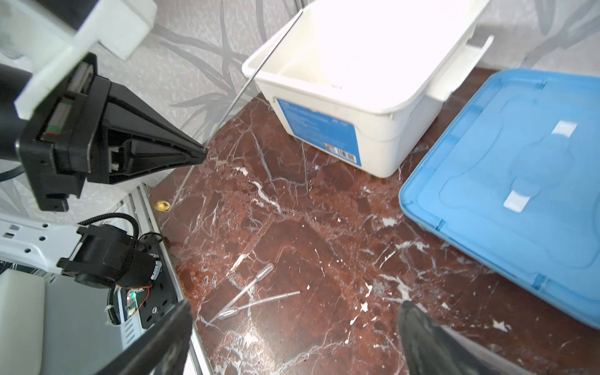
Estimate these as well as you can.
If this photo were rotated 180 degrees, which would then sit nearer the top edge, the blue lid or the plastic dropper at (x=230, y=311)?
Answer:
the plastic dropper
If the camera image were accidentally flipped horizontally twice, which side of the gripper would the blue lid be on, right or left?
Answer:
right
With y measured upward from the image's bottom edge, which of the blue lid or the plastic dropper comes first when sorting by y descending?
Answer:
the blue lid
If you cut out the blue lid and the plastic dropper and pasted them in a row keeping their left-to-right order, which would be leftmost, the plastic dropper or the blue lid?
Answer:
the plastic dropper
